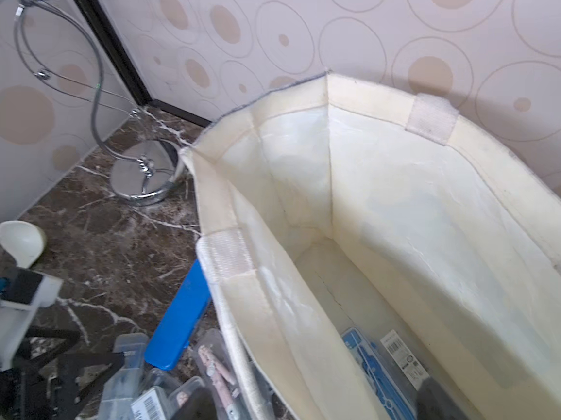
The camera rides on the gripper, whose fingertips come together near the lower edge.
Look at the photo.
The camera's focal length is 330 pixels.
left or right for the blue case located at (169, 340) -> left
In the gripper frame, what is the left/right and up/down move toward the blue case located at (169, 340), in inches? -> left by 8.2 inches and down by 10.5 inches
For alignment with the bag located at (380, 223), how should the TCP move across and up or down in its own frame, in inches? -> right by 3.0 inches and down by 3.8 inches
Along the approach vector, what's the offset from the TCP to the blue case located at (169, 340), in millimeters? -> 272 millimeters
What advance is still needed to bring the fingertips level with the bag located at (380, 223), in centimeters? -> 28.4 centimeters
